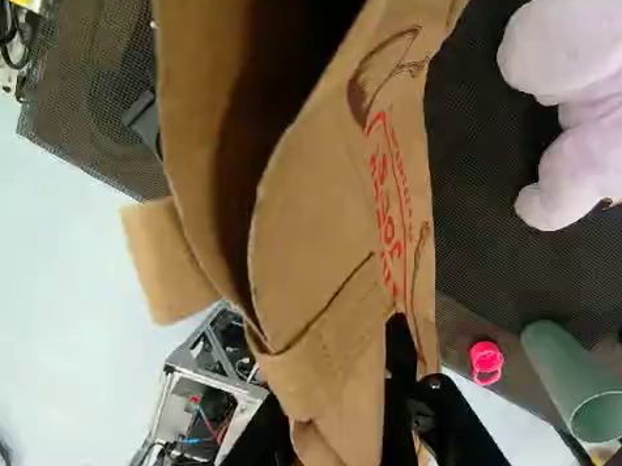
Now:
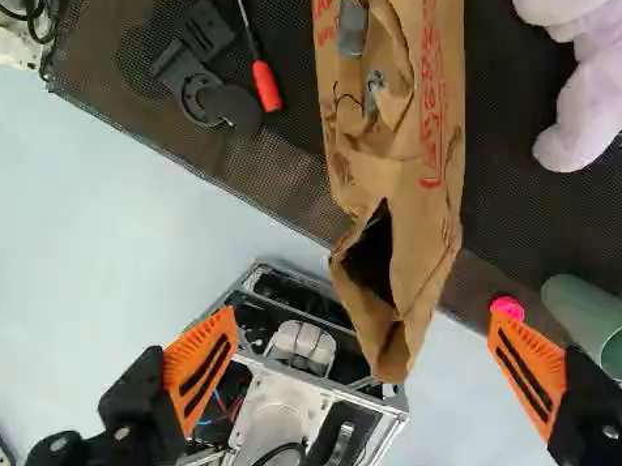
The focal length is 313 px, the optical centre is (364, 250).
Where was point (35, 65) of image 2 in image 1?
[11, 89]
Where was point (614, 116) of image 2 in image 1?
[595, 188]
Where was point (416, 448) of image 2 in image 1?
hidden
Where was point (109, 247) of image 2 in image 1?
[96, 256]
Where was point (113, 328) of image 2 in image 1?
[102, 334]
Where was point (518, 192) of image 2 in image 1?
[499, 242]
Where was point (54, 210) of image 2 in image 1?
[39, 219]
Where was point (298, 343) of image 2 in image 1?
hidden
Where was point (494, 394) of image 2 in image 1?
[481, 402]
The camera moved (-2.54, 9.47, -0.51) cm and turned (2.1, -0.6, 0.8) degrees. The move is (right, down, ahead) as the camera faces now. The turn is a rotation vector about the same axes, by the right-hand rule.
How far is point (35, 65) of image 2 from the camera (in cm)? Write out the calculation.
In image 1: (11, 89)
Lens distortion: too large to triangulate
Depth ≈ 64.4 cm
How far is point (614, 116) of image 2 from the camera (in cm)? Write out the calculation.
In image 1: (595, 188)
Lens distortion: small
With the camera's turn undone = (595, 188) rotated by (-2.1, 0.6, -0.8) degrees = (598, 196)
Shift in y = 196 - 116 = 80 px
Pixels from centre = 196 - 250 = -54 px
Depth = (focal length * move down - pixels from centre * move ahead) / shift = (313 * 9.47 - (-54) * (-0.51)) / 80 = (2964.11 - 27.54) / 80 = 2936.57 / 80 = 36.7 cm
